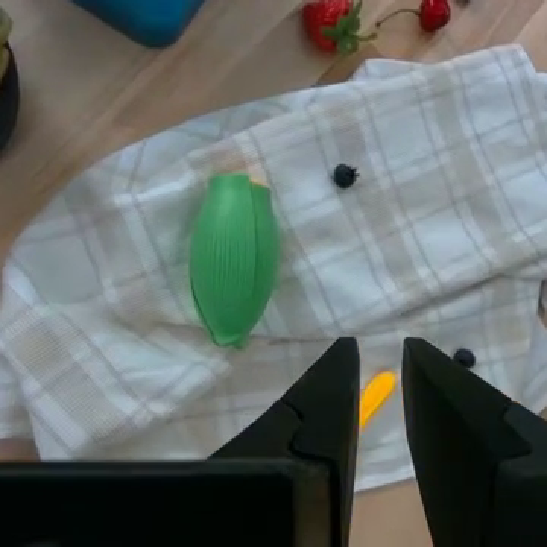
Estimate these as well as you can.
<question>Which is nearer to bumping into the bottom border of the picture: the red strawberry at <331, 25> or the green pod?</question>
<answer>the green pod</answer>
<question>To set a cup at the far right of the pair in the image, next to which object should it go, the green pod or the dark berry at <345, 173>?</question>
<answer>the dark berry</answer>
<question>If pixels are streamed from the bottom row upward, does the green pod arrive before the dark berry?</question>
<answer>yes</answer>
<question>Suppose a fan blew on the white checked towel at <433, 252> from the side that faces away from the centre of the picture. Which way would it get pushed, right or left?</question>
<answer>left</answer>
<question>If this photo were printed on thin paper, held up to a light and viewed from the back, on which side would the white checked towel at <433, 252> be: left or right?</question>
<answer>left</answer>
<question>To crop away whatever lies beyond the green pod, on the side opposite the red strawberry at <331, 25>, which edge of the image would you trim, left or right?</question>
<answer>left</answer>
